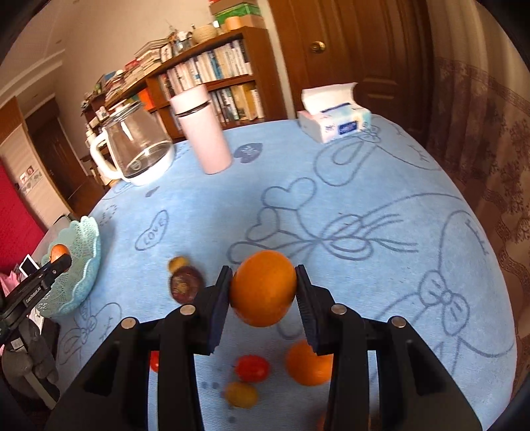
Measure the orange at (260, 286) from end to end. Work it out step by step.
Physical size ≈ 3.4 cm
Edge pixels: (235, 273), (291, 303)
Apparent size = √((291 − 235)² + (303 − 273)²) = 64 px
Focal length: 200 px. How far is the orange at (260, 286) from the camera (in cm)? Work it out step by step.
Depth = focal length × physical size ÷ apparent size = 200 × 3.4 ÷ 64 = 10.6 cm
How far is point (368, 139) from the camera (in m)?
0.33
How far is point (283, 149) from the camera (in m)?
0.36
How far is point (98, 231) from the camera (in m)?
0.25
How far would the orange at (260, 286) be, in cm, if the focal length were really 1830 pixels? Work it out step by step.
Depth = focal length × physical size ÷ apparent size = 1830 × 3.4 ÷ 64 = 97.2 cm
